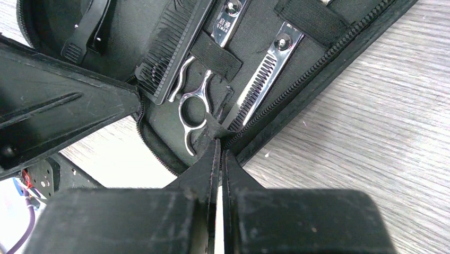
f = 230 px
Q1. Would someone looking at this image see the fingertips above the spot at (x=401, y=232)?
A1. yes

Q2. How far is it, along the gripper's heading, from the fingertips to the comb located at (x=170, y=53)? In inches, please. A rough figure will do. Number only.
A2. 2

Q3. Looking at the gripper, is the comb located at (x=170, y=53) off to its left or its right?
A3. left

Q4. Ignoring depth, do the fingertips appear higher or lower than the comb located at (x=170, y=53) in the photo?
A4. lower

